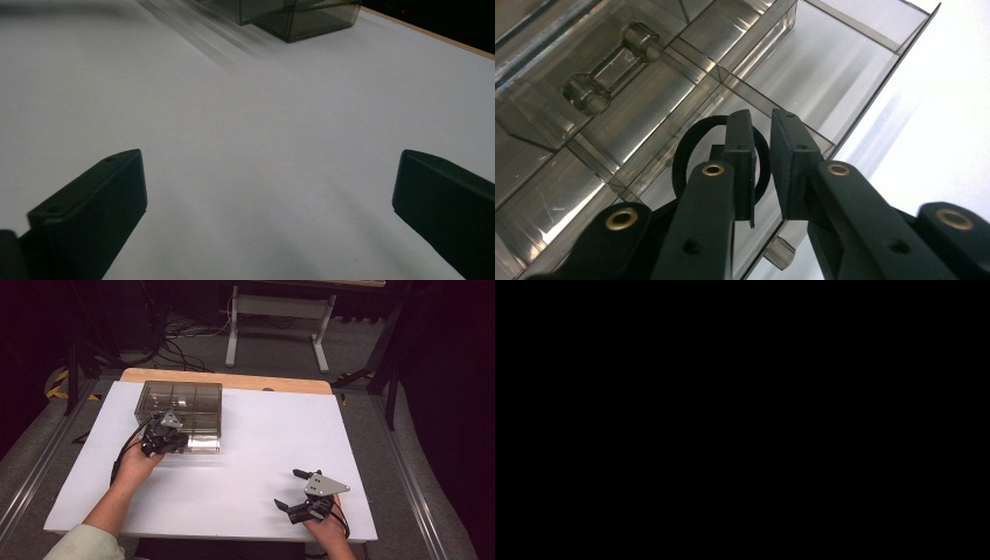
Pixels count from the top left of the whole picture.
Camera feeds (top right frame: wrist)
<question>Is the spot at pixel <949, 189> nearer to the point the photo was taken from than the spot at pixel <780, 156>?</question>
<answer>no</answer>
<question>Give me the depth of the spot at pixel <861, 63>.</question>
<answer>The z-distance from the camera to the spot at pixel <861, 63> is 17.3 cm.</answer>
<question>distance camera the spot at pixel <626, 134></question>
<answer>Seen from the camera, the spot at pixel <626, 134> lies at a depth of 14.6 cm.</answer>
